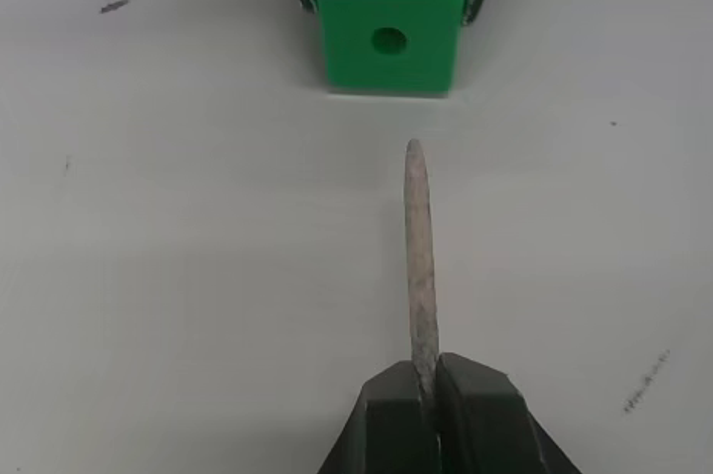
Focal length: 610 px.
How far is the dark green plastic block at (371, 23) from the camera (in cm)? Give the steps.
Real span ≈ 2.7 cm
Endpoints: (322, 23), (459, 23)
Span in the image = 459 − 322 = 137 px
Distance from the camera = focal length × real span / span in the image = 610 × 2.7 / 137 = 12.0 cm
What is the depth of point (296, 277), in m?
0.123
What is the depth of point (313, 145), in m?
0.134
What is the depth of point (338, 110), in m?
0.137
